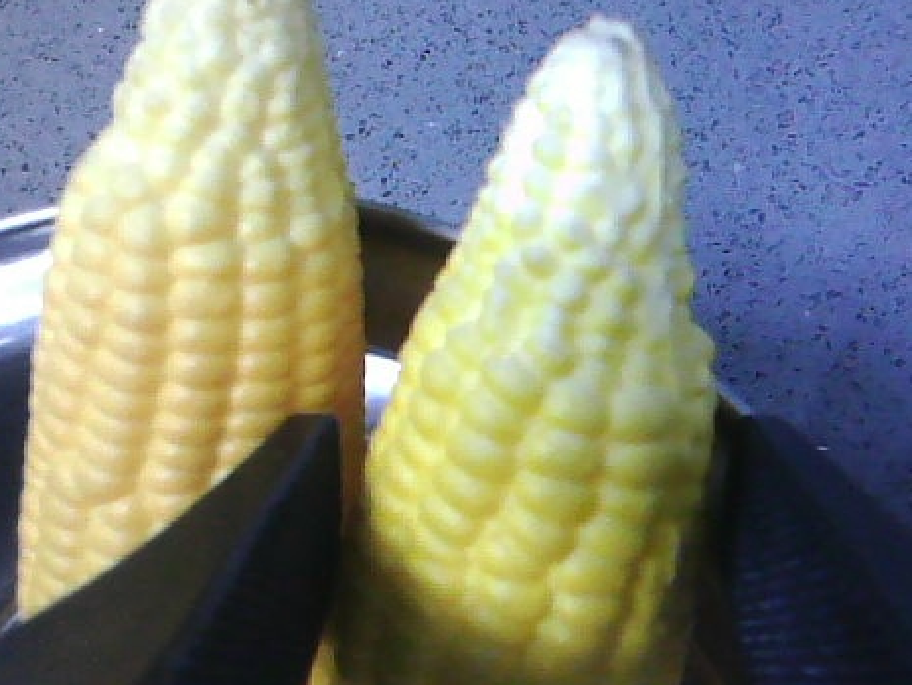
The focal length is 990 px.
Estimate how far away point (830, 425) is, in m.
0.271
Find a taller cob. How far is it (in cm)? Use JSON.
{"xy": [188, 297], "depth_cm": 10.9}
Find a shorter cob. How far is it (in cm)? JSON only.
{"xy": [551, 393], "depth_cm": 9.6}
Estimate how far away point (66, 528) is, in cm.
11.9
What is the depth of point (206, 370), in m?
0.112
